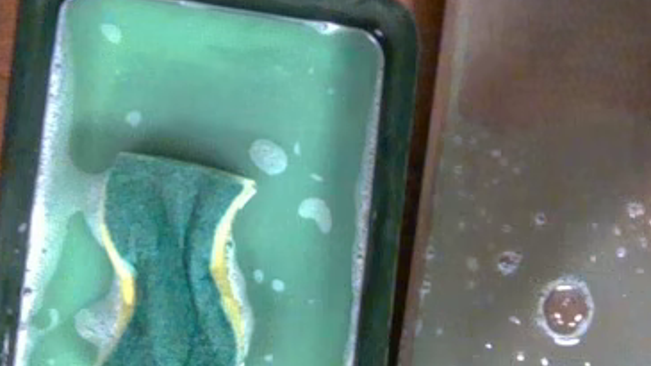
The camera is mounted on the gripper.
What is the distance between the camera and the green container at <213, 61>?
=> 309 millimetres
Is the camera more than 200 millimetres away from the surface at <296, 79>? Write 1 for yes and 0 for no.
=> 1
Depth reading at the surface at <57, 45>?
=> 292 millimetres
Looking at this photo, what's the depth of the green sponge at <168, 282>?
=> 272 millimetres
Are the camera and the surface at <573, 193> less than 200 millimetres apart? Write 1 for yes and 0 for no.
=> 0
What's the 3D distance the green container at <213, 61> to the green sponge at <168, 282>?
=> 119 millimetres
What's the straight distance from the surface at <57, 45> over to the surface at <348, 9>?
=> 151 millimetres
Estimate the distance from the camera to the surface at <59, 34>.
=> 293 millimetres
